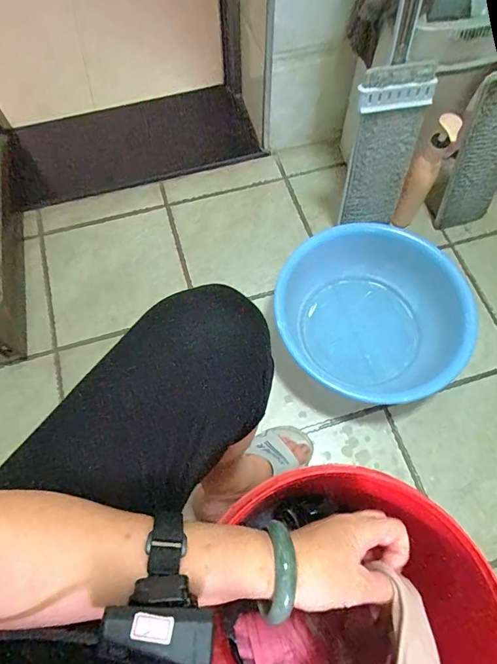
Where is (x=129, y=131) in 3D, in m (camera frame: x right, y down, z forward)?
(-0.299, -0.503, 1.043)

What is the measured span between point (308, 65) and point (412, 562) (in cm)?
94.8

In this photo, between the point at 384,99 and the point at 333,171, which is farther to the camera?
the point at 333,171

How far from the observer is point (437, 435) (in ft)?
2.587

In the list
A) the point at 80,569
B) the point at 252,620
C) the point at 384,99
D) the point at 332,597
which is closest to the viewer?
the point at 80,569

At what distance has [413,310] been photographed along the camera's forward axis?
0.901 metres

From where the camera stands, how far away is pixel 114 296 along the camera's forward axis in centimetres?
87.9

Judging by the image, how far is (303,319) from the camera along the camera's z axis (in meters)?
0.864

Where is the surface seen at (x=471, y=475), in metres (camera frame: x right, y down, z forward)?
(0.406, 0.261, 0.757)

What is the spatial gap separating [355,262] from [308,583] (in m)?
0.701

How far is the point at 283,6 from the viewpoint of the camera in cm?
76.9

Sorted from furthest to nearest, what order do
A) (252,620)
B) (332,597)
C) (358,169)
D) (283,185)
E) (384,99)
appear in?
(283,185) → (358,169) → (384,99) → (252,620) → (332,597)

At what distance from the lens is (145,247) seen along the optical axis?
94.1cm

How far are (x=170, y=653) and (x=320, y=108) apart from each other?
1.080m

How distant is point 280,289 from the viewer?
812 mm

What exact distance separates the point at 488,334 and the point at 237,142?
2.429 feet

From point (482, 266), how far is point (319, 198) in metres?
0.409

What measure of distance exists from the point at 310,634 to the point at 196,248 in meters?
0.747

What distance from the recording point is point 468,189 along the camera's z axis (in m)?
0.908

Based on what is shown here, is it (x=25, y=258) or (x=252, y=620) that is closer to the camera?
(x=252, y=620)

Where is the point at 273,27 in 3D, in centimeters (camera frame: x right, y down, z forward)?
(4.8, -58.2, 79.7)

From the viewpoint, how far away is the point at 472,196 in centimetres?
92.3

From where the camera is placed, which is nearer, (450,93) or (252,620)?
(252,620)
